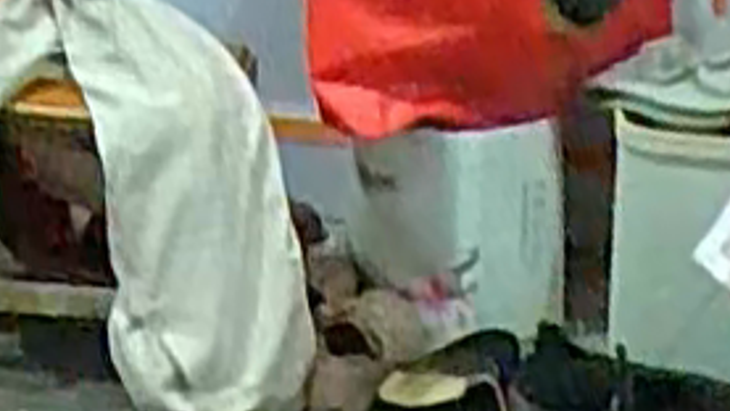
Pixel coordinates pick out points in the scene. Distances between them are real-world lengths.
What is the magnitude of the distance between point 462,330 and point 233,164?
0.328 meters

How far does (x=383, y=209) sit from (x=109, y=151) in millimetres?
407

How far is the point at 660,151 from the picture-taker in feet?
5.197

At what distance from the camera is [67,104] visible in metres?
1.512

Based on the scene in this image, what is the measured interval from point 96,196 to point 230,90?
17.9 centimetres

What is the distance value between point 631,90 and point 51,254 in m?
0.565

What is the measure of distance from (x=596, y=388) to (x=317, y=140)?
435 millimetres

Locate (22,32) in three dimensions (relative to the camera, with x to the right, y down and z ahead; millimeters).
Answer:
(-307, -154, 1520)

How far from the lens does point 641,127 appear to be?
1.600 m

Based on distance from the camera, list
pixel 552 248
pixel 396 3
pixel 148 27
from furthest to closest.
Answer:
pixel 552 248, pixel 396 3, pixel 148 27

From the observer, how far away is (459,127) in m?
1.644

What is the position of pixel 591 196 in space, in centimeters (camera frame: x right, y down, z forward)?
(23.3, -0.9, 172.9)

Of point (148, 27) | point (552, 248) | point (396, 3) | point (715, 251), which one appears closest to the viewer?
point (715, 251)

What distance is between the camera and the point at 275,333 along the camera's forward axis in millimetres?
1581

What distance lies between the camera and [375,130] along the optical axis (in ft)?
5.507

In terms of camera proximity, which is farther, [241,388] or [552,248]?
[552,248]

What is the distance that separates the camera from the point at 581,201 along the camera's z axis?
1.746 metres

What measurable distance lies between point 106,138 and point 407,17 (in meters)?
0.329

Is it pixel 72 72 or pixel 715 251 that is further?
pixel 72 72

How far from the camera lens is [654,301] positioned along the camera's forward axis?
5.172 ft

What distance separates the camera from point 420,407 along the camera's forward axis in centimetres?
155.5

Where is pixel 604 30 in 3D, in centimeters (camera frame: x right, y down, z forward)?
(22.9, -16.7, 161.5)

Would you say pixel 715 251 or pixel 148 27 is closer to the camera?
pixel 715 251
